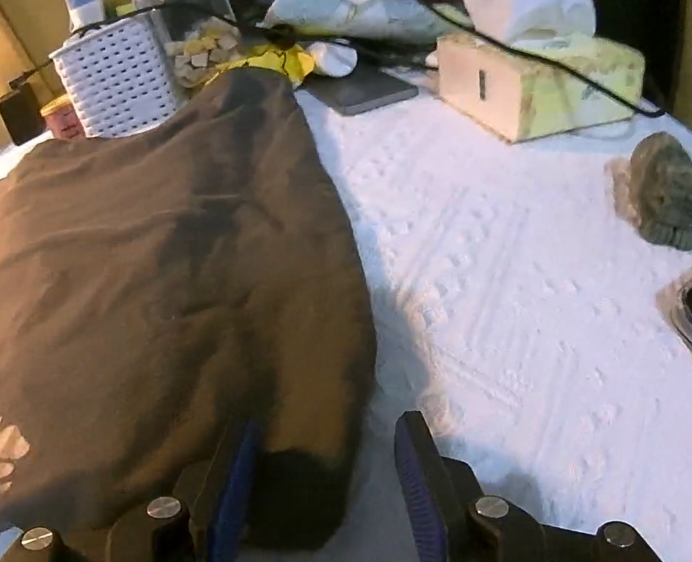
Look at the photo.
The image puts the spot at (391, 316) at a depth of 0.160 m.
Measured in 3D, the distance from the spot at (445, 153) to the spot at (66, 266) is 0.215 m.
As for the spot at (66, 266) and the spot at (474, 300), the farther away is the spot at (66, 266).
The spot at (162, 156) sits 0.271 m from the camera.
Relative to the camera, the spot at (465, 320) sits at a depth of 0.153 m.
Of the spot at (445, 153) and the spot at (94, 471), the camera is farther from the spot at (445, 153).
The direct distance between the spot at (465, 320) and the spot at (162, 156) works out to 0.228 m.
